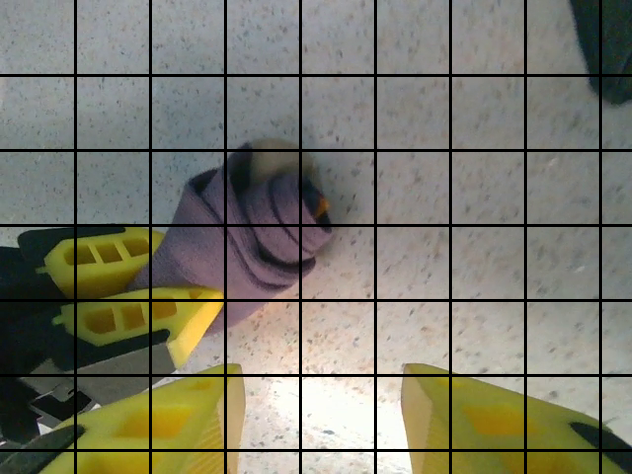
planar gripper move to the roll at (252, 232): left by 28 mm / up by 7 mm
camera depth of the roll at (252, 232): 155 mm
